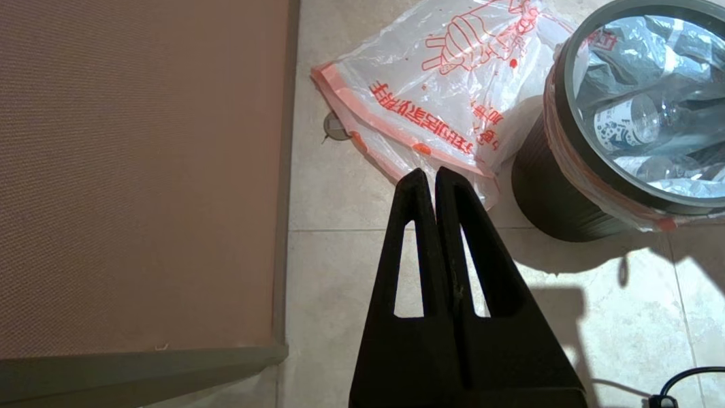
Along the viewing direction, how far away is the new bag located at (446, 81) (metres)?
Answer: 0.725 m
What's the depth to pixel (242, 157) (metres)?
Answer: 0.498 m
Depth comparison between pixel (205, 125) and pixel (380, 124): which is farther?
Answer: Pixel (380, 124)
Where along the depth axis is pixel (366, 133), counting from the camera (metres)?
Answer: 0.721 m
Tell me the distance from the camera to pixel (672, 292). Answer in metres.
Answer: 0.645 m
Camera distance of pixel (39, 79) (metres)?
Answer: 0.229 m
Please report the distance between the lens and pixel (484, 184). Answer in metres.
Answer: 0.665 m
